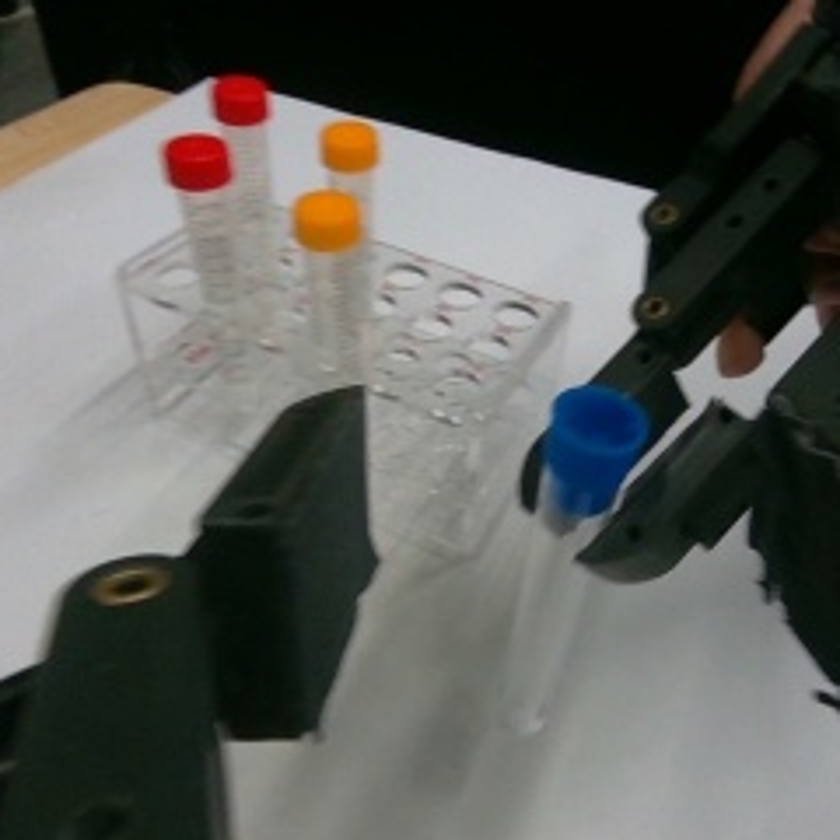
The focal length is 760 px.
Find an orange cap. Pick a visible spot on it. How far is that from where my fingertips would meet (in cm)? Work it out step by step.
Where the fingertips would meet: pixel (558, 471), depth ≈ 11.4 cm
Orange cap: pixel (327, 211), depth ≈ 23.2 cm
Forward = object depth - fingertip depth = 23.2 - 11.4 = 11.8 cm
Right of the fingertips ≈ -6.0 cm
Down from the fingertips ≈ -7.1 cm
Straight-line distance = √(forward² + right² + down²) = √(11.8² + (-6.0)² + (-7.1)²) = 15.0 cm
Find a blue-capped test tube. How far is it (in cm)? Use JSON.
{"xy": [600, 421], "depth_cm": 12.8}
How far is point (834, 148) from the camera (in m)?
0.155
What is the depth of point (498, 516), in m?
0.307
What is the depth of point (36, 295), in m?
0.380
